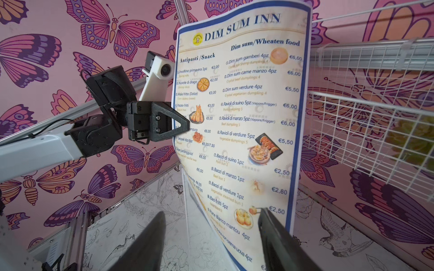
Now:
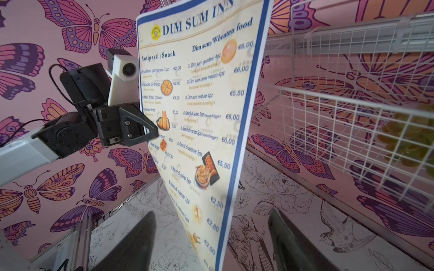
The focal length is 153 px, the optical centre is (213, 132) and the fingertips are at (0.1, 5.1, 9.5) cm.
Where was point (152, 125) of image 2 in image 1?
[184, 119]
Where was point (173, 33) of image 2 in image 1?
[214, 39]
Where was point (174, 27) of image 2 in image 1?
[215, 34]
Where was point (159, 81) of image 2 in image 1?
[196, 79]
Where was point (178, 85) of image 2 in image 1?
[215, 81]
